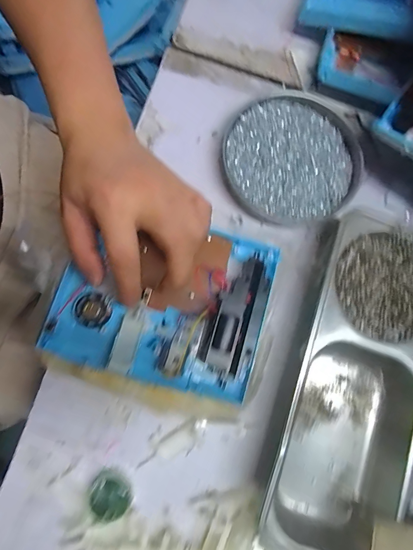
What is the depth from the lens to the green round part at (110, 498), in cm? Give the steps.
Edge pixels: (109, 468), (109, 522)
Actual span across the view ~ 4.3 cm
Apparent span = 522 - 468 = 54 px
Focal length ~ 330 px
Distance = focal length * actual span / apparent span = 330 * 4.3 / 54 = 26.3 cm
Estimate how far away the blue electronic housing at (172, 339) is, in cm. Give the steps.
Edge pixels: (42, 327), (263, 327)
Actual span across the view ~ 17.5 cm
Apparent span = 263 - 42 = 221 px
Distance = focal length * actual span / apparent span = 330 * 17.5 / 221 = 26.1 cm
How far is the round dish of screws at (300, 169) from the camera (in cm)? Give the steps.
Edge pixels: (220, 162), (363, 162)
Actual span across the view ~ 14.4 cm
Apparent span = 363 - 220 = 143 px
Distance = focal length * actual span / apparent span = 330 * 14.4 / 143 = 33.2 cm
